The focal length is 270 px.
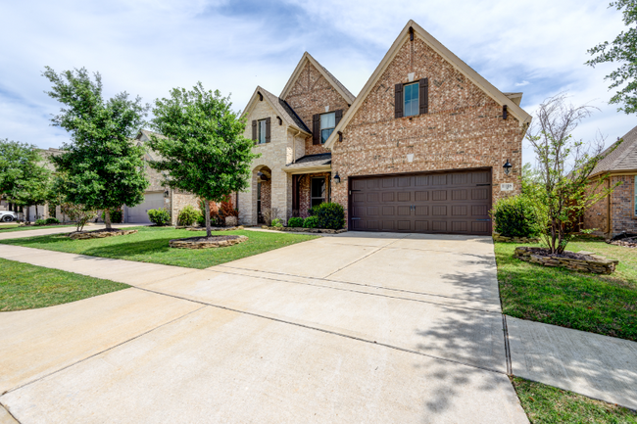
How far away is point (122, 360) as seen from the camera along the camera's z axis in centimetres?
246

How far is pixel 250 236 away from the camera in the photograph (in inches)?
436

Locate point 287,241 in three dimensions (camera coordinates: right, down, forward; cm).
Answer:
(-110, 104, 946)

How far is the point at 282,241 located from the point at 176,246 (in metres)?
3.47

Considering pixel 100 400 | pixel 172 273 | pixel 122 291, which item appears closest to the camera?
pixel 100 400

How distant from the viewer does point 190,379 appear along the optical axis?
2.18 meters

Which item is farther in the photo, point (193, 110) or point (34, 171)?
point (34, 171)

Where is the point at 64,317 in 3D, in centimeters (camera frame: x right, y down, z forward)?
(-327, 136, 342)

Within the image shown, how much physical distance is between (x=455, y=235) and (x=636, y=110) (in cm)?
718

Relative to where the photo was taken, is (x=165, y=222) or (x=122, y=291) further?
(x=165, y=222)

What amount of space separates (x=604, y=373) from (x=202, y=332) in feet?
12.3

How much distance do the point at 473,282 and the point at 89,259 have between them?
939cm

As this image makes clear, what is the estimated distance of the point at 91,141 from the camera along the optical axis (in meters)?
11.6

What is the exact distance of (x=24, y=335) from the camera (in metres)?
2.97

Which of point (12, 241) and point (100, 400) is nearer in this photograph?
point (100, 400)

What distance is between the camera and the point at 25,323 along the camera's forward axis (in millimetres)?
3289

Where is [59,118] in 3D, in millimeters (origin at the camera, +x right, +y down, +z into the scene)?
(-11068, -3975, 11367)

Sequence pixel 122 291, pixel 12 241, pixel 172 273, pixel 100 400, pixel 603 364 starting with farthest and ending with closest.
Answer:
pixel 12 241, pixel 172 273, pixel 122 291, pixel 603 364, pixel 100 400

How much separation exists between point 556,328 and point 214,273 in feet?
17.8

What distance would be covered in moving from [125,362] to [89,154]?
1272 centimetres

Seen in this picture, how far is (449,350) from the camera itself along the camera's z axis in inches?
101

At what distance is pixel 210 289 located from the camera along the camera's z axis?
4465 mm

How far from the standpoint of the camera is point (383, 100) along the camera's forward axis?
39.3ft
